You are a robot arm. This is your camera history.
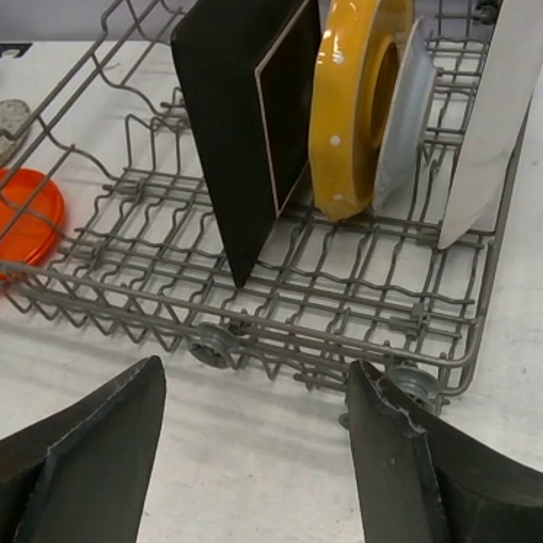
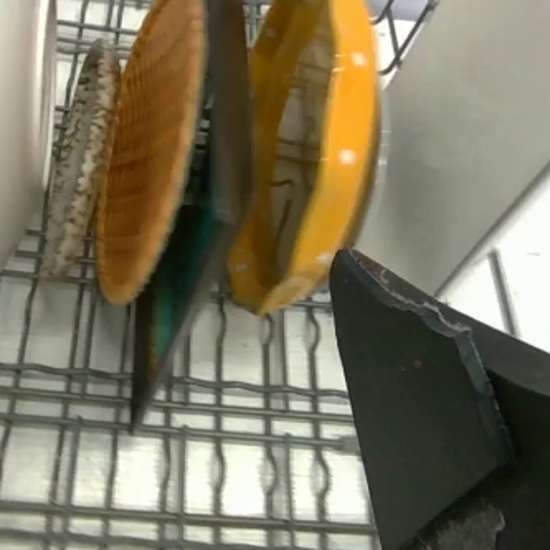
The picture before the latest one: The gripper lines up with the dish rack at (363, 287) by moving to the right.
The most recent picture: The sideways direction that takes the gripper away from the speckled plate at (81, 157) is right.
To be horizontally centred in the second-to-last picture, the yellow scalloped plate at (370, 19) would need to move left.
